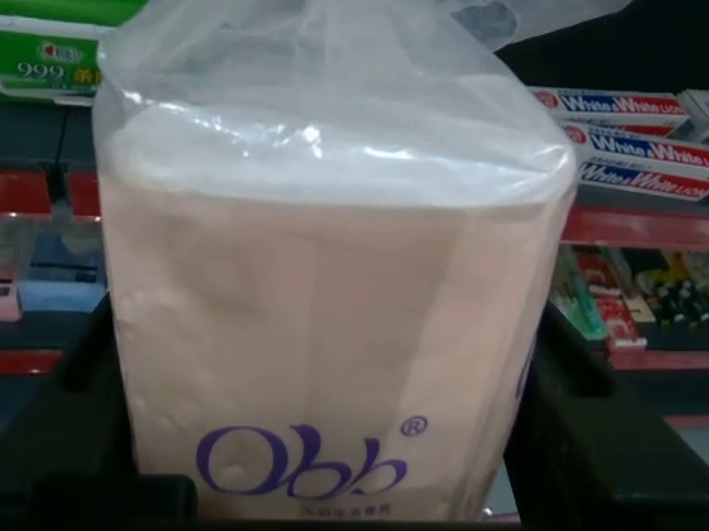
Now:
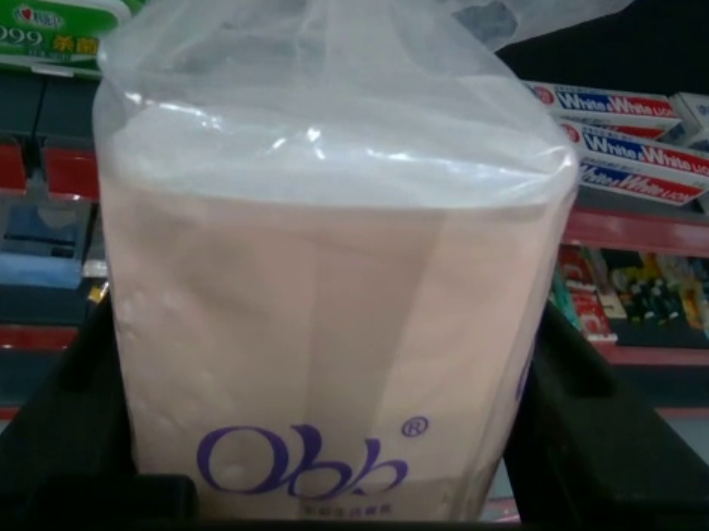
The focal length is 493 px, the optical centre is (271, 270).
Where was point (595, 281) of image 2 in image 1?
[619, 285]
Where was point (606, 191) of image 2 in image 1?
[618, 189]
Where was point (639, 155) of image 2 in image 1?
[648, 152]
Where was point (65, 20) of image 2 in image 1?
[84, 53]
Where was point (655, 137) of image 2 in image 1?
[665, 134]
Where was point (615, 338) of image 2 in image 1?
[644, 342]
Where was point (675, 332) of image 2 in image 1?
[708, 334]
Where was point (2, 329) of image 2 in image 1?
[30, 354]
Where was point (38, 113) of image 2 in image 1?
[61, 141]
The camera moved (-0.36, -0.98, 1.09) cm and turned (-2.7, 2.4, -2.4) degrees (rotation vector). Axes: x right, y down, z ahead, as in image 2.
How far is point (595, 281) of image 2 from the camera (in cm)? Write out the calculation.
Same point in image 1: (619, 285)
Lens distortion: small
Without the rotation = (619, 285) rotated by (2.7, -2.4, 2.4) degrees = (588, 275)
Shift in x = 588 − 595 = -7 px, too small to triangulate
Depth by eye ≈ 96.0 cm
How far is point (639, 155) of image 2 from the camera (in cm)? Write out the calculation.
Same point in image 1: (648, 152)
Lens distortion: too large to triangulate
Depth by eye ≈ 43.6 cm
